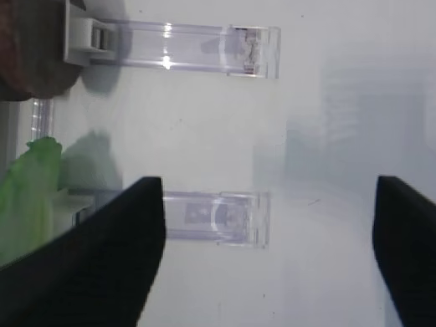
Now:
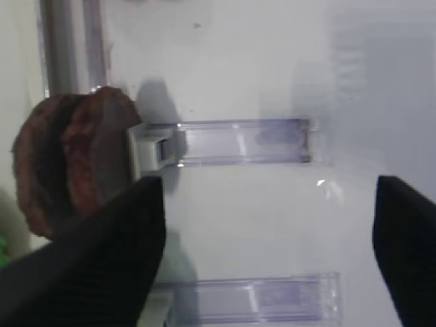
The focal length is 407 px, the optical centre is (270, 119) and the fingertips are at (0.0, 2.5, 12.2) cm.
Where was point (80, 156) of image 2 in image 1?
out of view
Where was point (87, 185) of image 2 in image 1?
[5, 18]
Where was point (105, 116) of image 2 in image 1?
out of view
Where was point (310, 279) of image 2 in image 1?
[240, 196]
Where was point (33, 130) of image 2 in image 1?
out of view
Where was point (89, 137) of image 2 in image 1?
out of view
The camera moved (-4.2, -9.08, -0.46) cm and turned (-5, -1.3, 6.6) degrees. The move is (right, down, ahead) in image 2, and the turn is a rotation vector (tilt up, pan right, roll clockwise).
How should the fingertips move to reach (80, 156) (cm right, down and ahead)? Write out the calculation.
Match in image 1: out of view, so can't triangulate
Depth by eye: about 21.5 cm
Right of the camera = (x - centre x) * depth / focal length = (80 - 270) * 21.5 / 407 = -10.0 cm
Down from the camera = (y - centre y) * depth / focal length = (156 - 119) * 21.5 / 407 = 2.0 cm
From the fingertips = (right, down, depth) - fingertips = (-10.0, 2.0, 21.5) - (0.0, 2.5, 12.2) = (-10.0, -0.5, 9.3) cm
If I closed now, would that point be between the fingertips? no
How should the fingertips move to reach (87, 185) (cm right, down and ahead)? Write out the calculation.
Match in image 1: (5, 18)
Lens distortion: small
With the camera's turn undone = (5, 18) rotated by (5, 1.3, -6.6) degrees = (0, 13)
Shift in y = 13 - 185 = -172 px
Pixels from centre = 13 - 119 = -106 px
Depth = (focal length * move down - pixels from centre * move ahead) / shift = (407 * (-9.08) - (-106) * (-0.46)) / (-172) = (-3695.56 - 48.76) / (-172) = -3744.32 / (-172) = 21.8 cm
Right of the camera = (x - centre x) * depth / focal length = (87 - 270) * 21.8 / 407 = -9.8 cm
Down from the camera = (y - centre y) * depth / focal length = (185 - 119) * 21.8 / 407 = 3.5 cm
From the fingertips = (right, down, depth) - fingertips = (-9.8, 3.5, 21.8) - (0.0, 2.5, 12.2) = (-9.8, 1.0, 9.6) cm
If I closed now, would that point be between the fingertips? no
